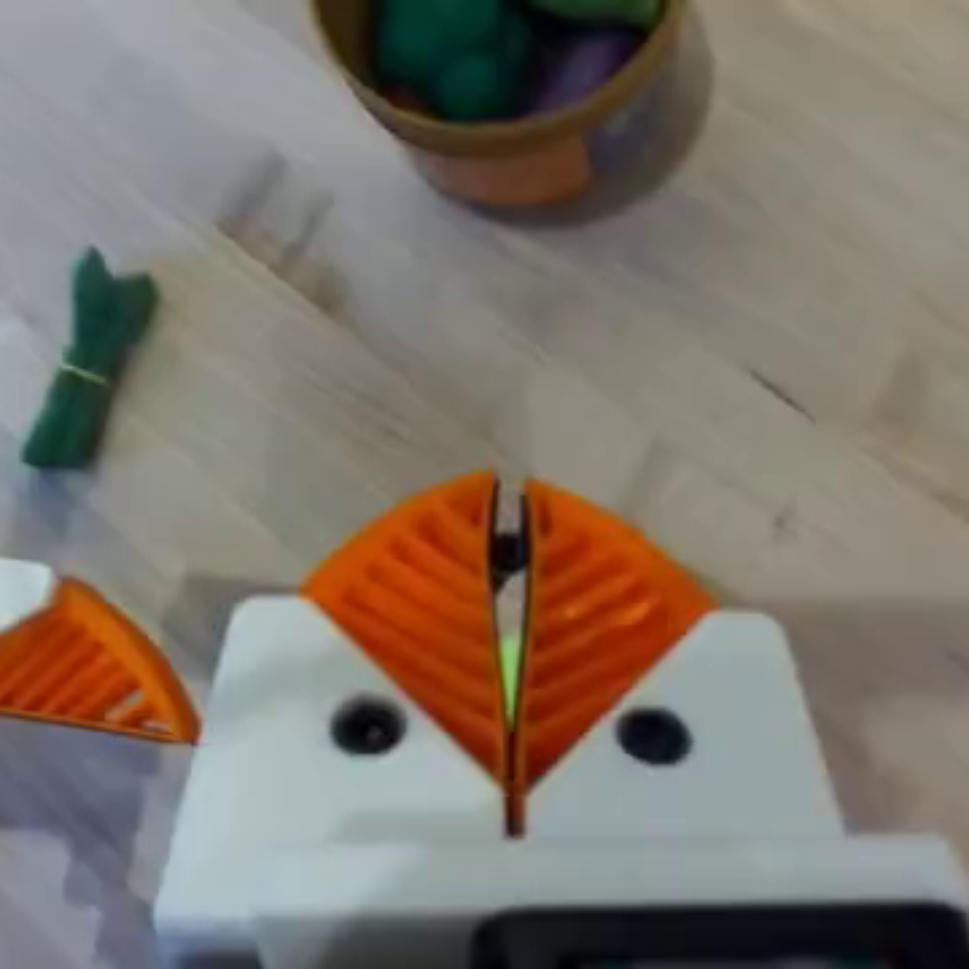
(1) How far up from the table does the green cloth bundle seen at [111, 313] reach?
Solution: around 2.6 cm
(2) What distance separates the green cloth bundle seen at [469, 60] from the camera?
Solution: around 39.5 cm
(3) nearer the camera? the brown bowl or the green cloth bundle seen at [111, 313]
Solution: the brown bowl
